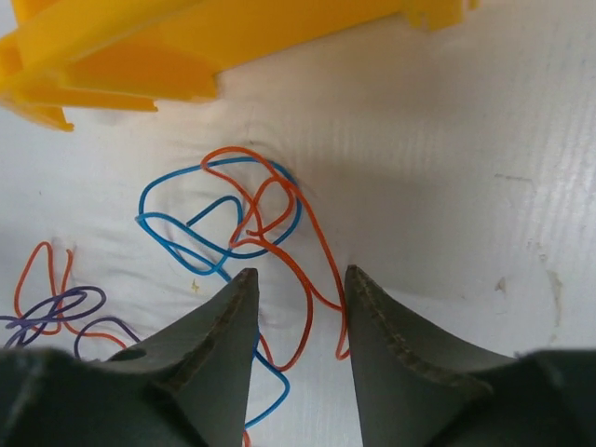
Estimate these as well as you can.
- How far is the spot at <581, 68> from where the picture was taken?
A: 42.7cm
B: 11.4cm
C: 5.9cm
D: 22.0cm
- B
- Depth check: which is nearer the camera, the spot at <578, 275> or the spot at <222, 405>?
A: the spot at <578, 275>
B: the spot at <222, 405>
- B
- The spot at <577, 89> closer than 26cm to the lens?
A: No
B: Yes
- B
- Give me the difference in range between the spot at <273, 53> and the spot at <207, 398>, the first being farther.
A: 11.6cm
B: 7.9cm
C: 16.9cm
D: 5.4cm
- B
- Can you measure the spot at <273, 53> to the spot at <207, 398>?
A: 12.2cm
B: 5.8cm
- A
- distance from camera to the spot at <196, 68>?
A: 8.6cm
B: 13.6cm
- B
